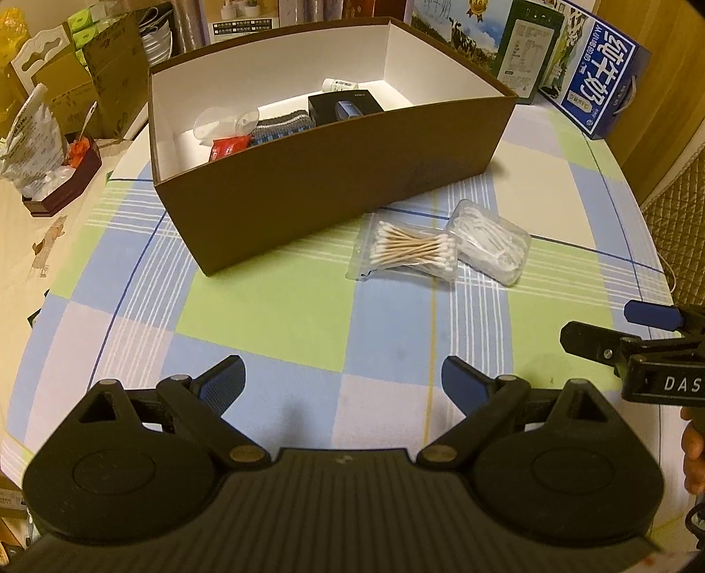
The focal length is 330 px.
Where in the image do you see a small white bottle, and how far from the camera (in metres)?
(340, 83), 0.411 metres

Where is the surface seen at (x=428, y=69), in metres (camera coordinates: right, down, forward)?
(0.113, -0.282, 0.364)

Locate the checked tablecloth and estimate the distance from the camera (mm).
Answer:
(272, 309), 275 mm

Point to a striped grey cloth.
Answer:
[282,126]

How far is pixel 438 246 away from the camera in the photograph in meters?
0.277

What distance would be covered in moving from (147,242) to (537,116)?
0.631m

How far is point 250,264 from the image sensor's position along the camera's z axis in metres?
0.295

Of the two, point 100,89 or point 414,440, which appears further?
point 100,89

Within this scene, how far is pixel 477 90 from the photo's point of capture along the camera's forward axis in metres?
0.312

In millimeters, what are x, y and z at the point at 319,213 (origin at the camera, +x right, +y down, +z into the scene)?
(-22, -60, 291)

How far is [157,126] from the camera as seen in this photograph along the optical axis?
254 millimetres

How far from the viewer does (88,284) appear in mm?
274

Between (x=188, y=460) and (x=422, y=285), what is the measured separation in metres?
0.261

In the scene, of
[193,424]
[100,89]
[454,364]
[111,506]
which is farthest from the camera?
[100,89]

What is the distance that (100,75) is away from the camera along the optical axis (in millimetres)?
682

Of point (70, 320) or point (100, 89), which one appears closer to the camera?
point (70, 320)

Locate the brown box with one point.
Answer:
(335, 176)

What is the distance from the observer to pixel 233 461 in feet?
0.189

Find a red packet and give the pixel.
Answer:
(229, 144)

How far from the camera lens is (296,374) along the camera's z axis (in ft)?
0.813

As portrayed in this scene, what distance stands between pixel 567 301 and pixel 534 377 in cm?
10.0

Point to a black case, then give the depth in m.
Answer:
[340, 106], 0.346 m

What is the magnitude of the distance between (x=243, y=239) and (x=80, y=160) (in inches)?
34.49
